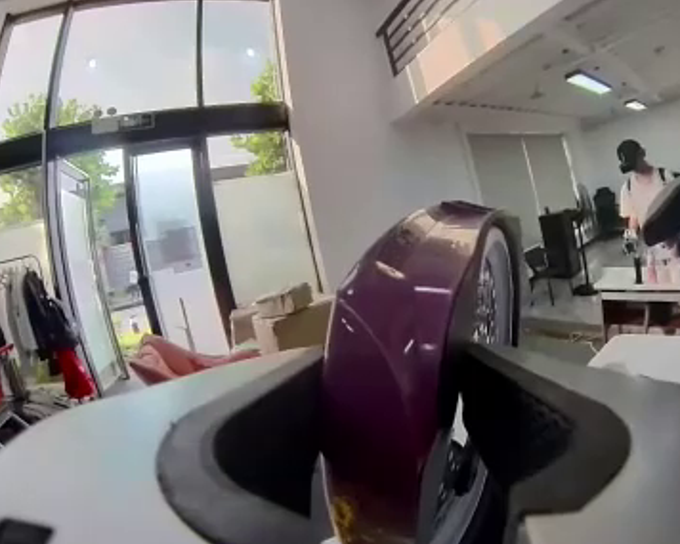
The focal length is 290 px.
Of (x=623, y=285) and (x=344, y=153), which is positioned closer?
(x=623, y=285)

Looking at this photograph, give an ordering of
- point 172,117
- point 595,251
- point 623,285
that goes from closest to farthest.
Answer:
point 623,285 → point 172,117 → point 595,251

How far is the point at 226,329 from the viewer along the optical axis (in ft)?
9.78

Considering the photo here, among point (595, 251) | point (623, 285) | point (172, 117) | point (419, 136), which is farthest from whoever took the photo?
point (595, 251)

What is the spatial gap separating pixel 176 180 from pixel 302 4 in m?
2.63

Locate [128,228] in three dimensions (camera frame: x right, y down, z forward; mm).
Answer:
(-2111, -342, 2628)

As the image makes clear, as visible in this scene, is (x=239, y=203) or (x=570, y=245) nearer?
(x=239, y=203)

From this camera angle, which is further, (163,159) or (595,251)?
(595,251)

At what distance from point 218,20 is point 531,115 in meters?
5.42

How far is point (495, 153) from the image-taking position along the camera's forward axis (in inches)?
152.80

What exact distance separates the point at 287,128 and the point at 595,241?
5.99 meters

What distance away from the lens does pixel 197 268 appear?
286.6 centimetres

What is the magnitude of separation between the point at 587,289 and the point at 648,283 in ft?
7.66

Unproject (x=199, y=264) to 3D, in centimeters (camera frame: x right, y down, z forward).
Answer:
(-140.7, -4.1, 286.6)

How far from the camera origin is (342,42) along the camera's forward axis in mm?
2890

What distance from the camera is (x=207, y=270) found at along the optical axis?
9.504 ft

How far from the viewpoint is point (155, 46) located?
2.44m

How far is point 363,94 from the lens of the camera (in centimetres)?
303.9

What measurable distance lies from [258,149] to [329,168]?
0.81m

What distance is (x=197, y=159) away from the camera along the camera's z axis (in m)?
2.73

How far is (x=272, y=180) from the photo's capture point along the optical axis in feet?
9.91

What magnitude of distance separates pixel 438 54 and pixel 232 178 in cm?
244.5

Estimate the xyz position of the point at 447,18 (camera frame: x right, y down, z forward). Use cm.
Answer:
(99.0, -249.1, 200.1)
